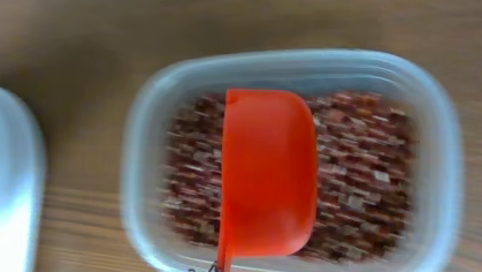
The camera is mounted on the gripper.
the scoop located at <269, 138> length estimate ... 2.0 in
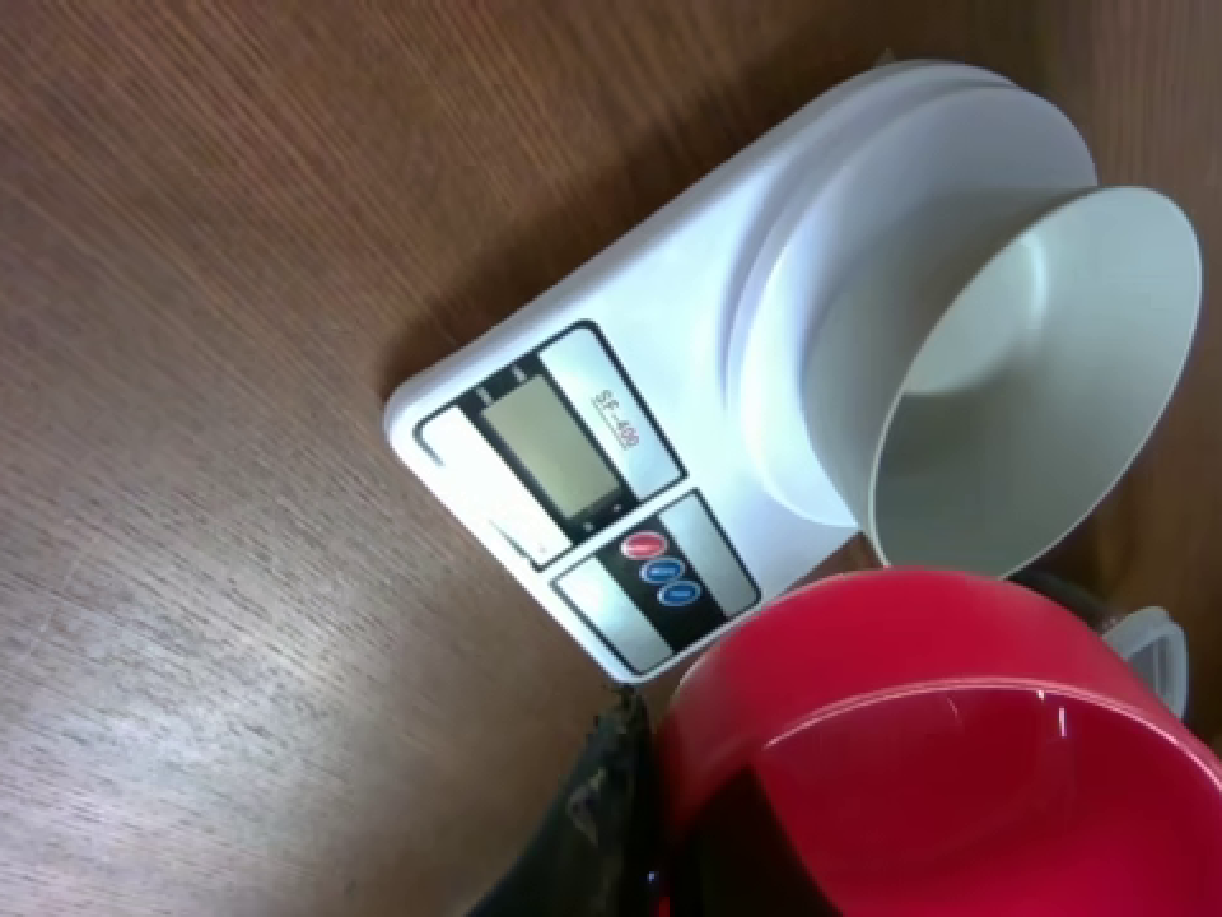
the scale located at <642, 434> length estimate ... 8.4 in
